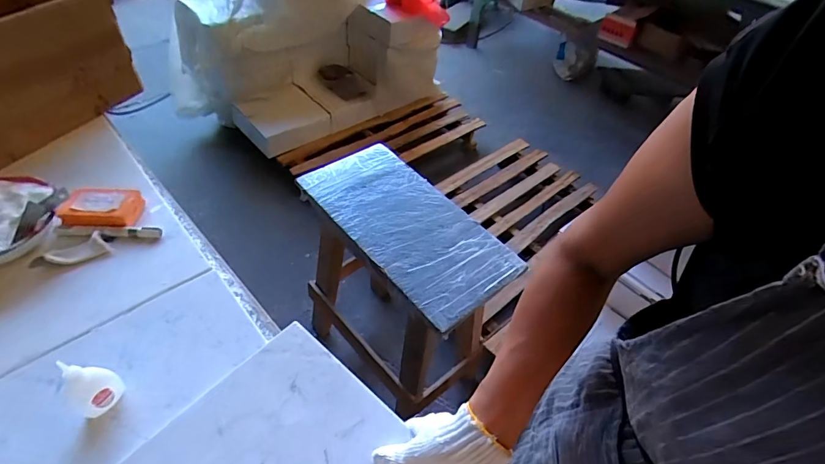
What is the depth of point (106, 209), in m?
0.61
